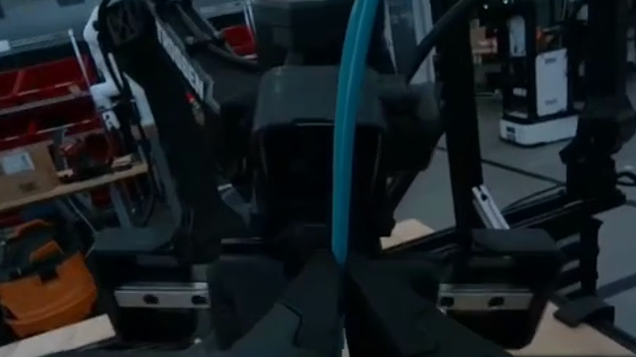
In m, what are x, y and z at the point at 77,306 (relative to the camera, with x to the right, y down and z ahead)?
(-1.279, 0.683, 2.176)

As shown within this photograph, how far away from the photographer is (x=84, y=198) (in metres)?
2.95

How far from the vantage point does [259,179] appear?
173mm

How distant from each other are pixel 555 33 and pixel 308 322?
174.24 inches

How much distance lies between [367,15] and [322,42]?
4.59 inches

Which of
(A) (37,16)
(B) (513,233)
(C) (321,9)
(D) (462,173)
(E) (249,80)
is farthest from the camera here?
(A) (37,16)

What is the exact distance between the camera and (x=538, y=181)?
311.2 cm

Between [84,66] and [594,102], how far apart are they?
11.507 ft

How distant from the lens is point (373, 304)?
0.08 metres

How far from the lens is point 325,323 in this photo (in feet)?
0.22

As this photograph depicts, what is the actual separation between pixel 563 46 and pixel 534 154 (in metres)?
1.01

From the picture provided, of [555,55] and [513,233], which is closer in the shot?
[513,233]

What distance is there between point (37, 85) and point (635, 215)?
430.9cm

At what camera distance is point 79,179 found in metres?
2.39

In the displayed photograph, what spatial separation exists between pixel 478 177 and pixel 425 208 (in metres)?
2.06

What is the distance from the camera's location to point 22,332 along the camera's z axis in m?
2.08

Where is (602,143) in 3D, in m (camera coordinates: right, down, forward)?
(0.447, -0.055, 0.675)

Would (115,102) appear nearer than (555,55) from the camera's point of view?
Yes

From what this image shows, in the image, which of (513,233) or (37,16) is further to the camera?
(37,16)

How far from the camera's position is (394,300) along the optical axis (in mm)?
75

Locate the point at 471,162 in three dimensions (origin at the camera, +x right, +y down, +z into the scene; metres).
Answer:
(0.214, -0.021, 0.599)

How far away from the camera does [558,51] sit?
376.7 cm

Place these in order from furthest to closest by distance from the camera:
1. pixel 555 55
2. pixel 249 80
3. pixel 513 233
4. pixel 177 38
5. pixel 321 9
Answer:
pixel 555 55, pixel 177 38, pixel 249 80, pixel 321 9, pixel 513 233
